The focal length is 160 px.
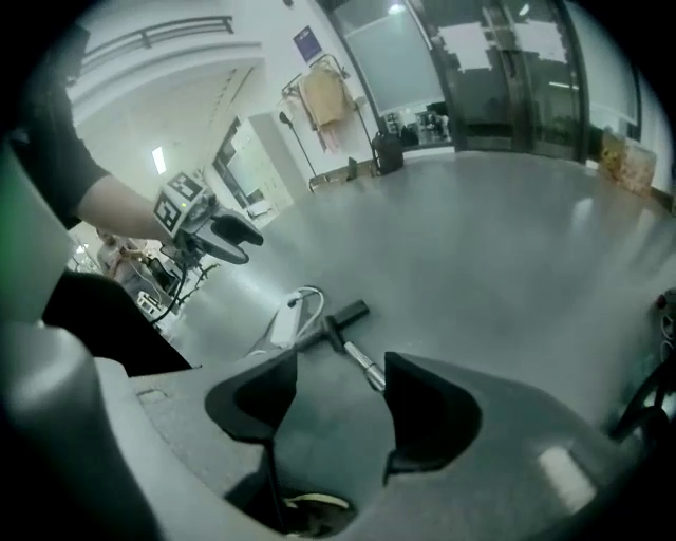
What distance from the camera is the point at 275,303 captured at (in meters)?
0.73

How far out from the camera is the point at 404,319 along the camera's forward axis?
1.499 ft

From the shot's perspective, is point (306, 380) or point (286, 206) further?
point (286, 206)

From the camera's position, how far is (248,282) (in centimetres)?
98.4

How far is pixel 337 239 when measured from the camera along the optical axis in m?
0.93

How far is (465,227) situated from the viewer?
602mm

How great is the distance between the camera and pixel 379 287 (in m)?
0.57

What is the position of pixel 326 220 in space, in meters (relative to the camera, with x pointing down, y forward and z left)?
(-0.402, 1.205, 0.104)

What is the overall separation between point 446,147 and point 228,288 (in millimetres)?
2701

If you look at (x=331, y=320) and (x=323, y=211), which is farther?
(x=323, y=211)

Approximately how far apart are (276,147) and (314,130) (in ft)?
3.34

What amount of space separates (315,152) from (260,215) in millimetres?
3561

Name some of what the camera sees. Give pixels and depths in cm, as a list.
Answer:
- nozzle [344, 315]: 51.6 cm

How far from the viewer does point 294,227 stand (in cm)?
138.5

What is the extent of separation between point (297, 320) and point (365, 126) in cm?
223.7

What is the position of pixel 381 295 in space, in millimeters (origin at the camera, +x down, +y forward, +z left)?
(82, 547, -145)

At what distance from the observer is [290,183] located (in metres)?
2.50

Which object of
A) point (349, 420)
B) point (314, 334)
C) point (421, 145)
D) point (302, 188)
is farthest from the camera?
point (302, 188)
